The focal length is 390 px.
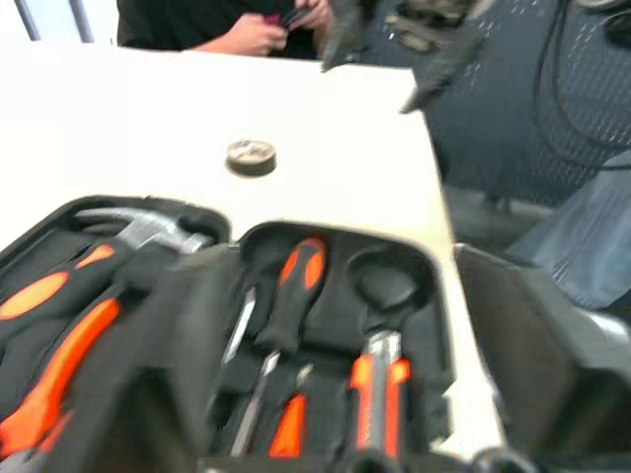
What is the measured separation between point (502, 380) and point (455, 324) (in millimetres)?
184

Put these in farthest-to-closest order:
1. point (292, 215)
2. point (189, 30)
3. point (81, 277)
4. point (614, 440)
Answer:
point (189, 30) > point (292, 215) > point (81, 277) > point (614, 440)

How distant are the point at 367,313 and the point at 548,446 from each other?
169mm

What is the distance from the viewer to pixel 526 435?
2.94 inches

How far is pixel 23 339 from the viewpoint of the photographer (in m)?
0.20

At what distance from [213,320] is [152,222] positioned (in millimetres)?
224

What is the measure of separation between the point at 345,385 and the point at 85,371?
0.14m

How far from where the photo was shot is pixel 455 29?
26.7cm

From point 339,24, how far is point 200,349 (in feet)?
0.83

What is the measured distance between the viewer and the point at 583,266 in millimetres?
709

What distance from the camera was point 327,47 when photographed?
27.2cm

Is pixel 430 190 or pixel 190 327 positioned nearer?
pixel 190 327

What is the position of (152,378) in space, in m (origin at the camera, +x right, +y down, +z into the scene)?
(-0.028, 0.024, 0.065)

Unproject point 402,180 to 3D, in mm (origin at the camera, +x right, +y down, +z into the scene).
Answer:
(86, -56, 385)

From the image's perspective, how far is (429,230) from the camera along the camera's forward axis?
0.33 m

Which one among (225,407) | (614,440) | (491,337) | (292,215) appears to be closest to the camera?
(614,440)

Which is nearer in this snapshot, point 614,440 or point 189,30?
point 614,440

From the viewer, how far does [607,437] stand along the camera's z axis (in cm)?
6.3

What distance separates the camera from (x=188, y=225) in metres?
0.29

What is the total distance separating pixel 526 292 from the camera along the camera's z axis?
75 mm

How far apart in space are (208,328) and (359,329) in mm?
158

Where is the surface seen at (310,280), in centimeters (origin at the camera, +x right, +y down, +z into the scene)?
(-0.4, 2.8, 25.5)

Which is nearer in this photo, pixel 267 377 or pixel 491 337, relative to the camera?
pixel 491 337
